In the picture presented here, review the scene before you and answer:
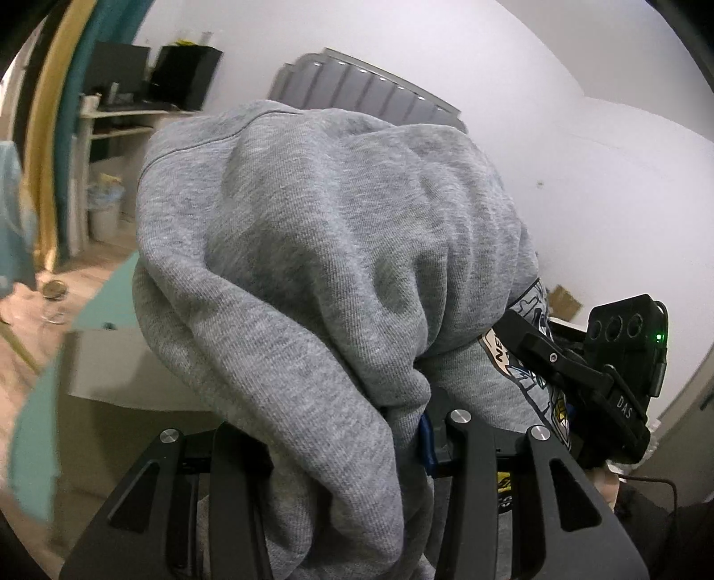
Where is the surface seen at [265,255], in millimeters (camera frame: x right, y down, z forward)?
(-26, -10, 76)

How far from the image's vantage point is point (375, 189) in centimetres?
9.3

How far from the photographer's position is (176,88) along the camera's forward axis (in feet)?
3.409

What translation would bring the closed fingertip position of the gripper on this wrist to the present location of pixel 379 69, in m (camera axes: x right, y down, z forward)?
(0.163, -1.474, 1.237)

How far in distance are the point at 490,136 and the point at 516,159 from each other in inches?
13.68

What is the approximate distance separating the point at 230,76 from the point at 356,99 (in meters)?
0.863

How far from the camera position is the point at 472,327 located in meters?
0.100

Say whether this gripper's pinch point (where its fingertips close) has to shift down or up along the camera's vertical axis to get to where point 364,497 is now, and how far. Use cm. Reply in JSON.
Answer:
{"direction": "down", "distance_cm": 1.8}

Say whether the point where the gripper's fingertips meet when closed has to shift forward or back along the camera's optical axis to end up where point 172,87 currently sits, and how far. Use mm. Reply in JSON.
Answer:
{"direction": "forward", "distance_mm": 900}

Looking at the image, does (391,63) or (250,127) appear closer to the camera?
(250,127)

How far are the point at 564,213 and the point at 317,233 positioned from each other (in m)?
3.131

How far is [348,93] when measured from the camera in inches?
56.84

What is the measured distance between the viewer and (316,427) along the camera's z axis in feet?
0.192

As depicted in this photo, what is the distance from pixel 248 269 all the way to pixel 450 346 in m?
0.078

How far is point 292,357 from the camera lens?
65 mm

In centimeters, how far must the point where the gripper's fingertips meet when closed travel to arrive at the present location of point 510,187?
249.5

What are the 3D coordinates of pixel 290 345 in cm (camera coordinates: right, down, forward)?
(-1.6, 1.3, 6.6)

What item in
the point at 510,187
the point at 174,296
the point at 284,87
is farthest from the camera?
the point at 510,187

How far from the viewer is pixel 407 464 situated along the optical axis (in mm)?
77

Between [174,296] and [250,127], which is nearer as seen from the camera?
[174,296]

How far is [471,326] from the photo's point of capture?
10.0 centimetres

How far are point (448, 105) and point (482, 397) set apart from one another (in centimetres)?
205.9

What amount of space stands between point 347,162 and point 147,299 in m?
0.086

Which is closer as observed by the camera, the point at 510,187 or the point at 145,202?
the point at 145,202

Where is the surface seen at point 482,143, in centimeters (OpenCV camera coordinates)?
(100.1, -115.1, 176.7)

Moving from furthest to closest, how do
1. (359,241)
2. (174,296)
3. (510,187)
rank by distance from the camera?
(510,187)
(359,241)
(174,296)

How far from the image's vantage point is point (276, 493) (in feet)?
0.198
